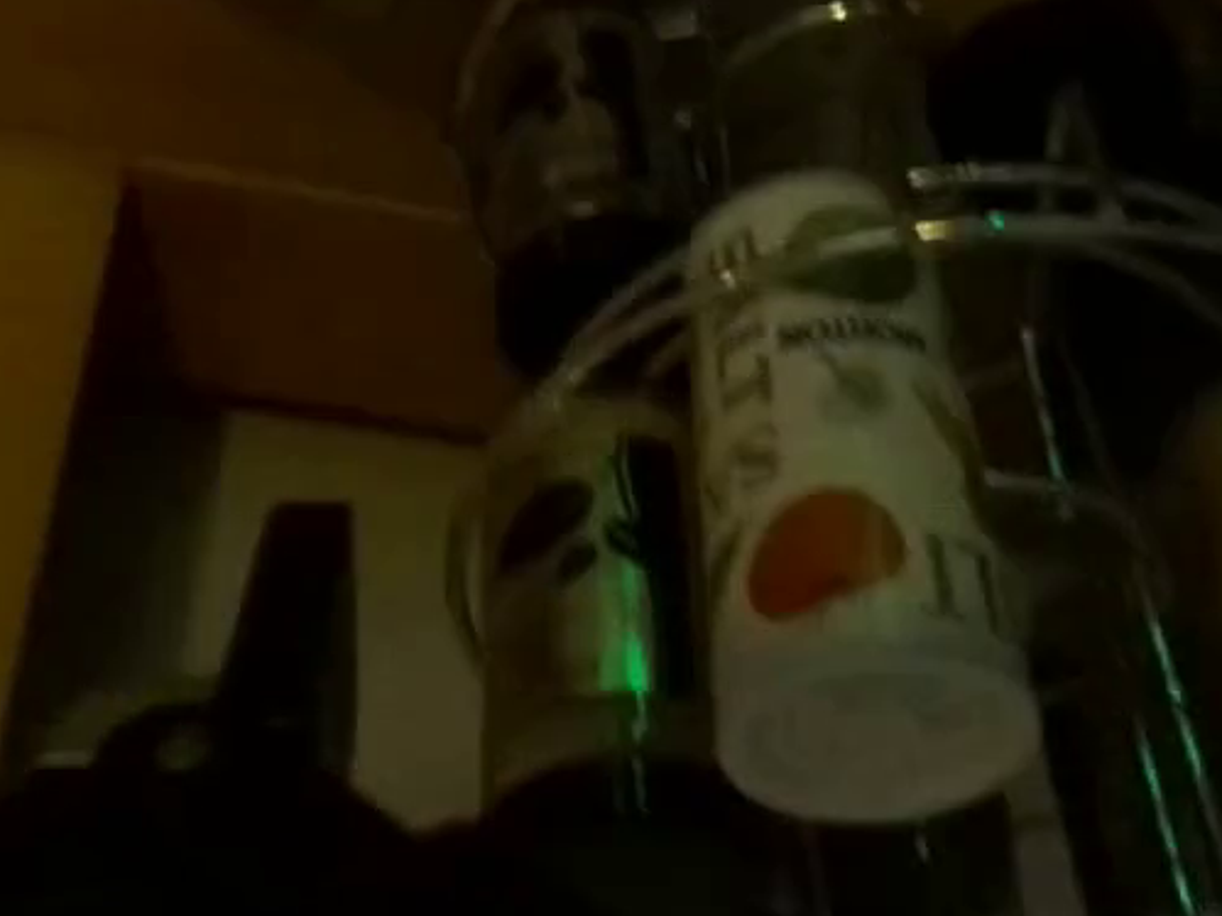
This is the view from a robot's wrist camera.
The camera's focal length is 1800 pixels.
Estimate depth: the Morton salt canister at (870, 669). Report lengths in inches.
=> around 8.7 inches
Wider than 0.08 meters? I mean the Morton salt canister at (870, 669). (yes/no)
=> no
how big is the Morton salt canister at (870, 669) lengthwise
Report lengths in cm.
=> around 7.8 centimeters
